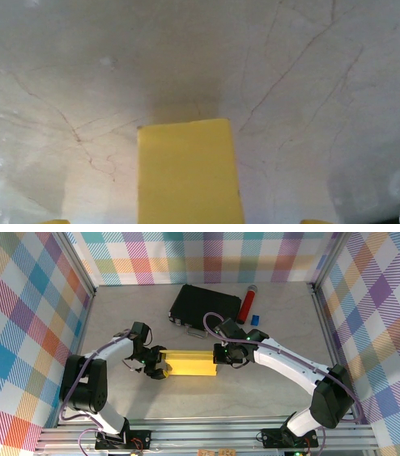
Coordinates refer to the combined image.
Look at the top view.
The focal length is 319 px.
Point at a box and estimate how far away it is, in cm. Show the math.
Pixel: (192, 213)
Edges: (137, 214), (243, 214)
Size in pixels = 243 - 137 = 106 px
Actual size ~ 3.1 cm
Distance = focal length * actual size / size in pixels = 319 * 3.1 / 106 = 9.3 cm
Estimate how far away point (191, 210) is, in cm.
9.3
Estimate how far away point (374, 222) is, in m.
0.29
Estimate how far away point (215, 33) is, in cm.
8.3
